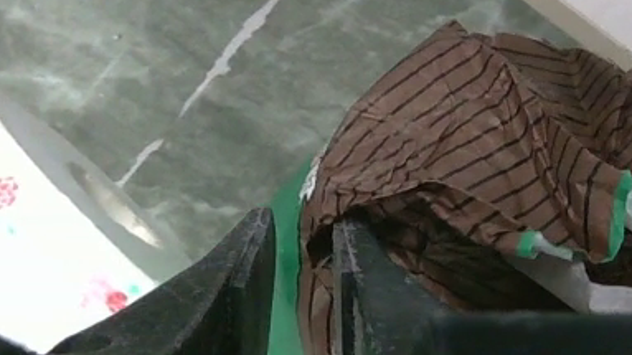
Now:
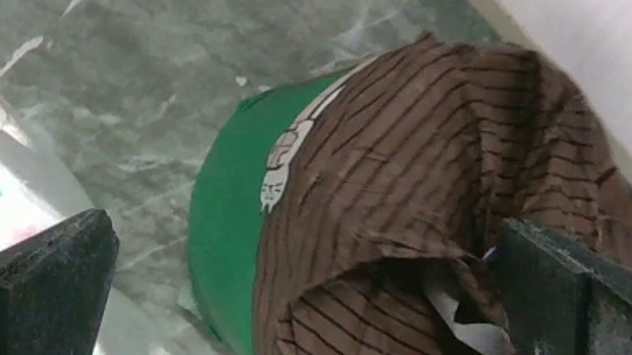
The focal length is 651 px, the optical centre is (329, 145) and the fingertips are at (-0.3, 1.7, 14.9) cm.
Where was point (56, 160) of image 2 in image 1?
[182, 256]
